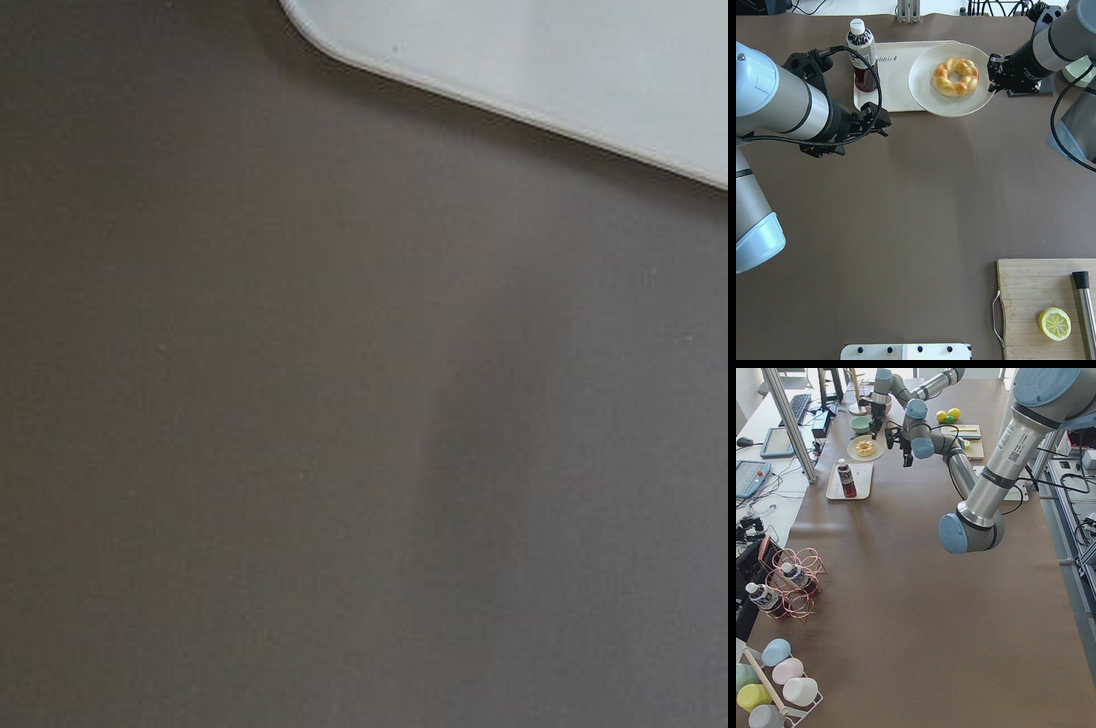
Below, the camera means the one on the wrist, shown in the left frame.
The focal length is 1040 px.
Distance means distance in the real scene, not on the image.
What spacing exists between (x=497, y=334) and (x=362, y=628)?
11.0cm

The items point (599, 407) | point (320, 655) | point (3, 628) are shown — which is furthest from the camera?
point (599, 407)

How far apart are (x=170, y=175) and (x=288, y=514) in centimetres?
11.6

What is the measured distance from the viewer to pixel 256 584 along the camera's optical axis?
341 millimetres

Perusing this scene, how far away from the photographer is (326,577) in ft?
1.139

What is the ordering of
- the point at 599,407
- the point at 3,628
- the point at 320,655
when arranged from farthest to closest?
1. the point at 599,407
2. the point at 320,655
3. the point at 3,628

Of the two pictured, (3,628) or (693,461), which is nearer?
(3,628)

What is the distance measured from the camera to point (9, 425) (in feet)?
1.068

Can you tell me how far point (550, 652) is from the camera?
366mm

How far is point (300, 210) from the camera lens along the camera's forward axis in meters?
0.353

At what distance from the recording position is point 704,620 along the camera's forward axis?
38.3 centimetres

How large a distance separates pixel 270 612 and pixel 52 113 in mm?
171

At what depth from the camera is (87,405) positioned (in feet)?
1.088

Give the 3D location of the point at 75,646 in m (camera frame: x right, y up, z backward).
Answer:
(-0.085, -0.084, -0.326)

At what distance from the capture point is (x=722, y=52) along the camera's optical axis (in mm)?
401

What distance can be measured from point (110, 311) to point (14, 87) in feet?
0.244

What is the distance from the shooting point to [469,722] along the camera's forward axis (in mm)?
356

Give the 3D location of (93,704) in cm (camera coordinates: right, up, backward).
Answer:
(-7.9, -10.1, -32.7)

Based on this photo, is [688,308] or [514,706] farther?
[688,308]

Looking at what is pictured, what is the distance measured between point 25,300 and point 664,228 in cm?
22.8

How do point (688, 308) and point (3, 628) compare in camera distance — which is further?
point (688, 308)

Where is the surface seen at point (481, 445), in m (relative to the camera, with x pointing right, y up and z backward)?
(0.041, -0.029, -0.364)

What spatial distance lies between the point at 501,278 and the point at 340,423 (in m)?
0.078
